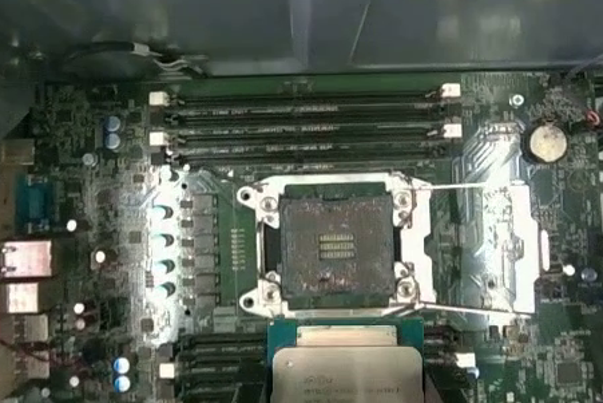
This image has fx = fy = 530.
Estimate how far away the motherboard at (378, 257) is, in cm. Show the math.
Physical size ≈ 30.4 cm
Edge pixels: (6, 257), (602, 257)
Apparent size = 602 - 6 = 596 px
Depth = focal length · physical size / apparent size = 530 · 30.4 / 596 = 27.0 cm
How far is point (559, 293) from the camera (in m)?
0.28
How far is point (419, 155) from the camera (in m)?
0.28
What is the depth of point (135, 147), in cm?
28.2
